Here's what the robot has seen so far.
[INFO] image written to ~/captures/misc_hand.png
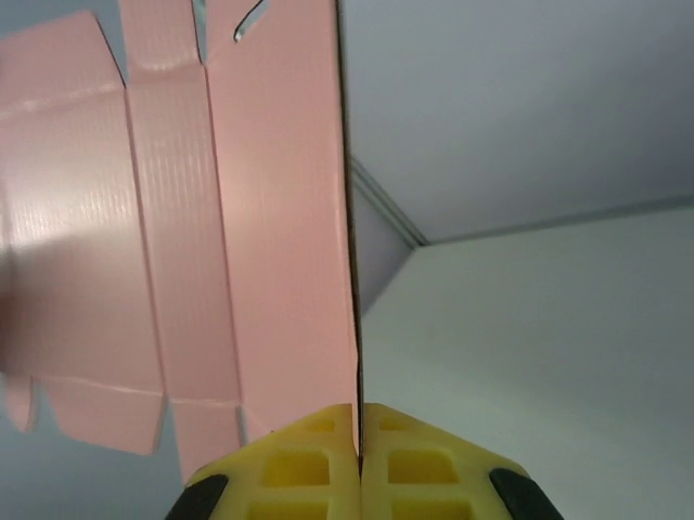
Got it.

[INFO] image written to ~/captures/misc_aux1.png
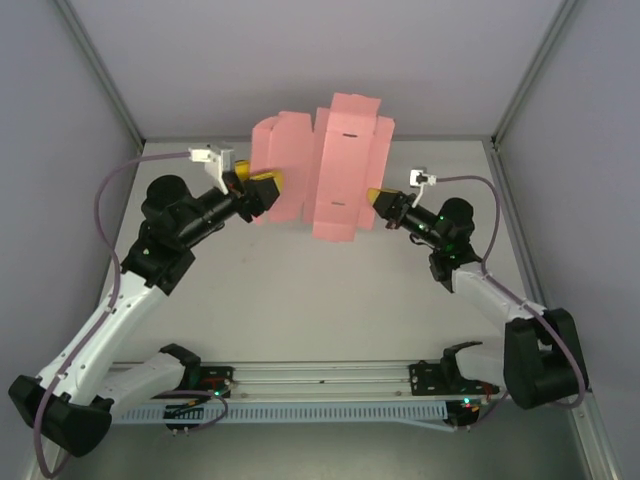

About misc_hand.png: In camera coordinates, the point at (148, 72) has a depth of 13.4 cm.
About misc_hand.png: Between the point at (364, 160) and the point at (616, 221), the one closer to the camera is the point at (616, 221).
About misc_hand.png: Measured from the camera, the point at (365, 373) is 66.1 cm away.
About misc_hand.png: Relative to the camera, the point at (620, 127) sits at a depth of 44.4 cm.
